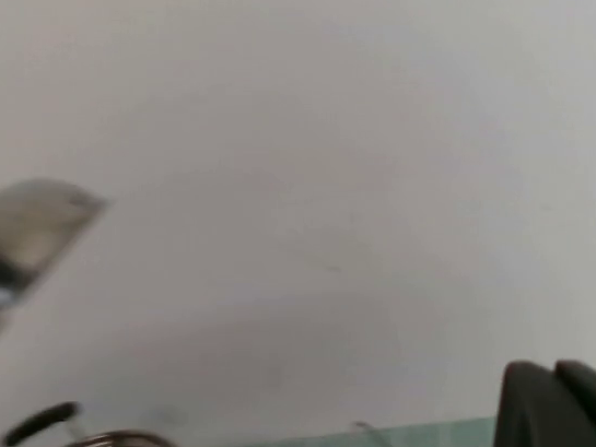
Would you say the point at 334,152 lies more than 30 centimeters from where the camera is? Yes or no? yes
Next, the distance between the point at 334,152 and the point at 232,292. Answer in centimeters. 19
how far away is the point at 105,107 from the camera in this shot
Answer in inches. 23
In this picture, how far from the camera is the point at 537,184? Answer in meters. 0.55
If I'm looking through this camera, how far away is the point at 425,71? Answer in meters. 0.52
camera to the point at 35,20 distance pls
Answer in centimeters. 56
